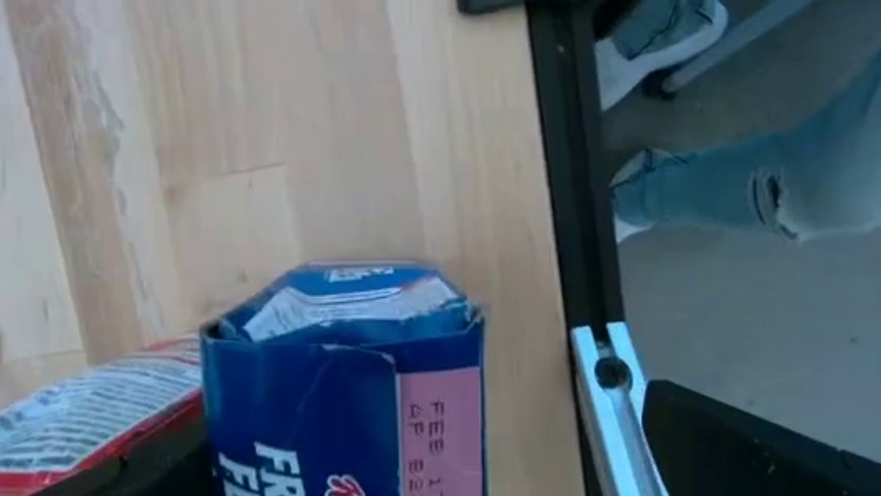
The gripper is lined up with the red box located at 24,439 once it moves 9cm left and 1cm down.
